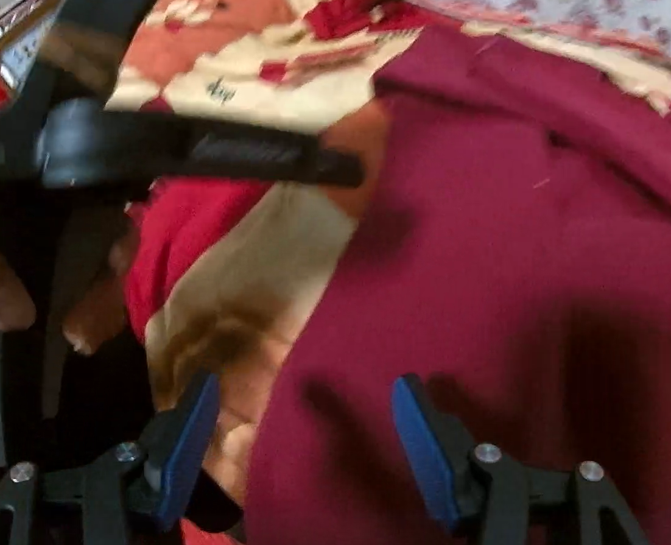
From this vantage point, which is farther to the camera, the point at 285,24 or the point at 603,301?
the point at 285,24

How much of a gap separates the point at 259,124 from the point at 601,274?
0.492 ft

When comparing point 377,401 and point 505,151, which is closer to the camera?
point 377,401

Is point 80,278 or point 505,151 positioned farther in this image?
point 505,151

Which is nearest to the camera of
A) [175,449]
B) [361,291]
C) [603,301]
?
[175,449]

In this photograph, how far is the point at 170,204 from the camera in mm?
253

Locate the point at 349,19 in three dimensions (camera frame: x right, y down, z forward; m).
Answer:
(0.026, -0.337, 0.415)

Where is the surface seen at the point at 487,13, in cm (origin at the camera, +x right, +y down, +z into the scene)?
(19.9, -32.3, 35.8)

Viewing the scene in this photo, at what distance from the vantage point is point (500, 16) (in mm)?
347

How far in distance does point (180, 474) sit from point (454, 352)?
4.32 inches

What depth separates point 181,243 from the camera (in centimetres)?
23.3

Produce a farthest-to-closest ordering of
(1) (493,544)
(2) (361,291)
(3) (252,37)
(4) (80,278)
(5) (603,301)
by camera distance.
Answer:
1. (3) (252,37)
2. (2) (361,291)
3. (5) (603,301)
4. (4) (80,278)
5. (1) (493,544)

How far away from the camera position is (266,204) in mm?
230

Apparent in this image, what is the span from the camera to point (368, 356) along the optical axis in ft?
0.505

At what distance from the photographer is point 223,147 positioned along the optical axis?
0.086 metres

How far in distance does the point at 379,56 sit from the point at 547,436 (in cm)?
32.7

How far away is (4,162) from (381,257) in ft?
0.506

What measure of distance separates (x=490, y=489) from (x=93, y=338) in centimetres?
12.8

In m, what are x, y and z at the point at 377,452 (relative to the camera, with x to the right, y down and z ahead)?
(0.017, 0.070, 0.134)

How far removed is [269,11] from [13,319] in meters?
0.482

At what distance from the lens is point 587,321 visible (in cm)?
12.8

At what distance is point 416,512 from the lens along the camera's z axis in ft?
0.384

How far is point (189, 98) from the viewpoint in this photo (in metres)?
0.365
